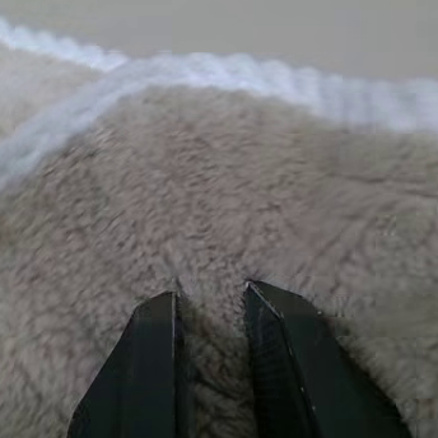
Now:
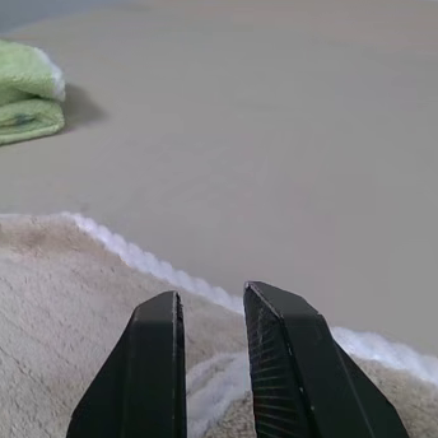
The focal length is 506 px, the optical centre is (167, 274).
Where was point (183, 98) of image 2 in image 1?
out of view
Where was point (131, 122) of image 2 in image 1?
out of view
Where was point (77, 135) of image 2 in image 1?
out of view
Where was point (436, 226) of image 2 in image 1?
out of view
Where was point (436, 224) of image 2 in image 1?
out of view
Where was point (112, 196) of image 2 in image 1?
out of view
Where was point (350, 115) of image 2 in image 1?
out of view
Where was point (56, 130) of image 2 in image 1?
out of view
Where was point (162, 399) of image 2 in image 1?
on the gripper
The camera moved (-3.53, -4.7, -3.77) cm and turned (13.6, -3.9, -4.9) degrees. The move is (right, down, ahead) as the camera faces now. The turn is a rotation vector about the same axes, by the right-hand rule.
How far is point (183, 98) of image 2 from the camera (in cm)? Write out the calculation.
In image 1: out of view, so can't triangulate
Estimated depth ≈ 38.5 cm
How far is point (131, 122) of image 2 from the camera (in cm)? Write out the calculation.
In image 1: out of view, so can't triangulate
Estimated depth ≈ 35.6 cm
